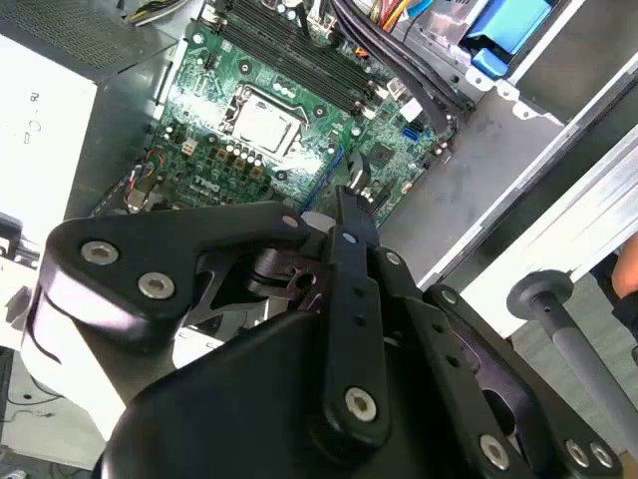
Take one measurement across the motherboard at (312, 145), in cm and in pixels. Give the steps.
Physical size ≈ 24.6 cm
Opposite edges: (169, 91), (413, 184)
Size in the image = √((413 − 169)² + (184 − 91)²) = 261 px
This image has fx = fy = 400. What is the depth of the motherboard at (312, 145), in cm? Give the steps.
Depth = focal length × physical size ÷ size in the image = 400 × 24.6 ÷ 261 = 37.7 cm
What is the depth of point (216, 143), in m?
0.377
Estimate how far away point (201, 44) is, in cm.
32.8
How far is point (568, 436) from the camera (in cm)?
8.4
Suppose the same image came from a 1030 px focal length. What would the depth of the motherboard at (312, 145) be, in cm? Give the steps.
Depth = focal length × physical size ÷ size in the image = 1030 × 24.6 ÷ 261 = 97.1 cm
